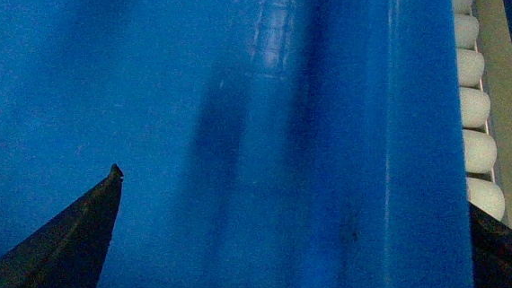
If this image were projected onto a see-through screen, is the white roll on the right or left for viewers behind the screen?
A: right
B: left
B
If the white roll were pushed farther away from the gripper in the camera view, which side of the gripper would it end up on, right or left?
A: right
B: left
A
